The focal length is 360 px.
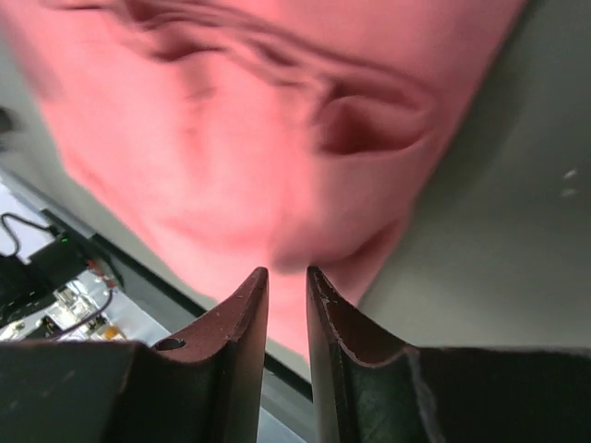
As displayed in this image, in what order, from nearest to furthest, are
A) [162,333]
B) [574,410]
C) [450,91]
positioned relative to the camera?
[574,410]
[450,91]
[162,333]

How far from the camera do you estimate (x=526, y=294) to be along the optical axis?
11.3cm

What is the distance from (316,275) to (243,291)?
3.0cm

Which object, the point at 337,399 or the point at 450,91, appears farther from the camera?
the point at 450,91

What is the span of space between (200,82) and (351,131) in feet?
0.207

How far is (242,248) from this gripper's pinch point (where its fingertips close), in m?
0.040

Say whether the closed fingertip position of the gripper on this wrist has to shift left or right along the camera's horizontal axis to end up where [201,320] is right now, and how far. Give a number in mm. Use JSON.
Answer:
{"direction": "left", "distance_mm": 20}

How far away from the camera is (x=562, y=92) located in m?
0.077

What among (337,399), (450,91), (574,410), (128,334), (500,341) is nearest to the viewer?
(574,410)

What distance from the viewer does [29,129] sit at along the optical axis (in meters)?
0.353

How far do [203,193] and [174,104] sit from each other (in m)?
0.043

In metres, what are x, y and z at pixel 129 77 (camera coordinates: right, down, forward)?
(-0.072, -0.064, 0.157)

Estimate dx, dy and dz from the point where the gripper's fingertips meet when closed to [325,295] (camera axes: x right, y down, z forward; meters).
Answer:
(0.013, 0.001, -0.040)

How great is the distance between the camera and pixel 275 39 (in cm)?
10.6

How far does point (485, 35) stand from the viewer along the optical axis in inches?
3.02

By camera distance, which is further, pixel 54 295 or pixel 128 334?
pixel 128 334

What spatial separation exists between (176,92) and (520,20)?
116 mm

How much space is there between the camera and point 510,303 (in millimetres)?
120

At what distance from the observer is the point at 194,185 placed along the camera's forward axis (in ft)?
0.573

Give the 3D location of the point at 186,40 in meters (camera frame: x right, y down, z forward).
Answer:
(-0.038, -0.065, 0.126)

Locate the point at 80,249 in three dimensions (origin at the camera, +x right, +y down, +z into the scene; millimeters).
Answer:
(-310, 36, 518)

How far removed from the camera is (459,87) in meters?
0.087

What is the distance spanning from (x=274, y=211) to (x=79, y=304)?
1.121 m

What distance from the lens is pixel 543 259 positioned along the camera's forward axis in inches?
4.05

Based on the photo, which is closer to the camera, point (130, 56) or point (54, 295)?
point (130, 56)

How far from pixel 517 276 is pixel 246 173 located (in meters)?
0.102

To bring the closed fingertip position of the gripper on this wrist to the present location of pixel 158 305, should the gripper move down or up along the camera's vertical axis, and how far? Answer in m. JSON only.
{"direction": "down", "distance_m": 0.084}
